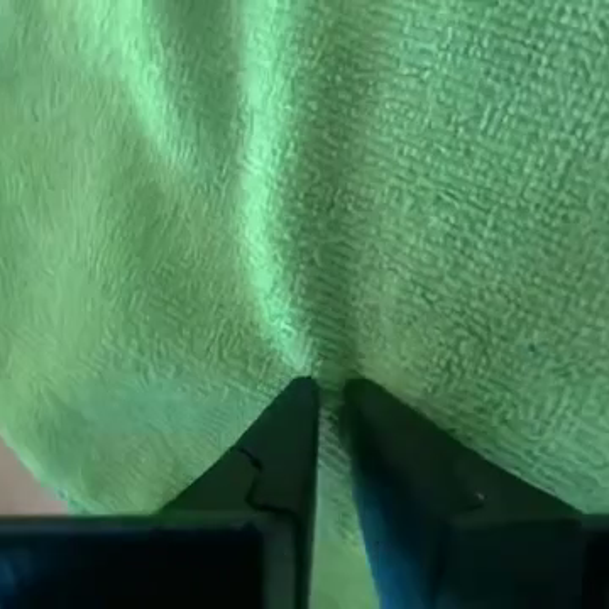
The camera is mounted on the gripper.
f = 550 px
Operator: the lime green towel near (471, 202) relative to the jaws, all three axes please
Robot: 0.019 m right, 0.042 m up and 0.008 m back.
